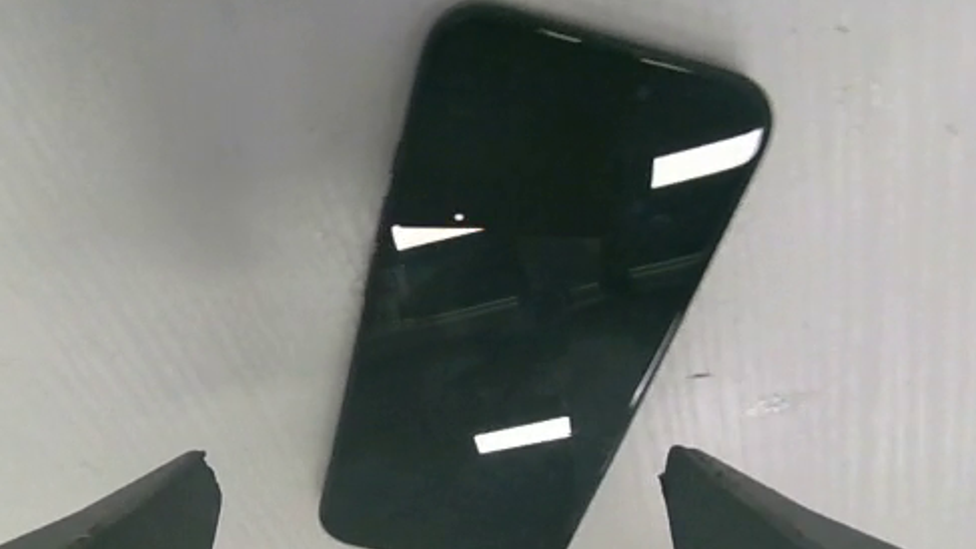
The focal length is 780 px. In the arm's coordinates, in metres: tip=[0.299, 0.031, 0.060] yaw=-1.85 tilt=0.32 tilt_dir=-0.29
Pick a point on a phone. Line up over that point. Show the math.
Phone: at (572, 169)
Spot straight below the gripper: (440, 349)
Offset right in the picture: about 0.027 m
Offset up in the picture: about 0.044 m
Picture right, in the arm's axes = (cos(yaw), sin(yaw)) = (cos(-1.85), sin(-1.85)) = (-0.276, -0.961)
Picture up, in the arm's axes = (-sin(yaw), cos(yaw)) = (0.961, -0.276)
Move = offset right * picture right + offset up * picture up = 0.027 * (-0.276, -0.961) + 0.044 * (0.961, -0.276) = (0.035, -0.038) m
Goal = tip + move = (0.299, 0.031) + (0.035, -0.038) = (0.334, -0.007) m
Distance to move = sqrt(0.035^2 + (-0.038)^2) = 0.052 m
Already lined up (within 0.02 m)? 0.052 >= 0.02, so no
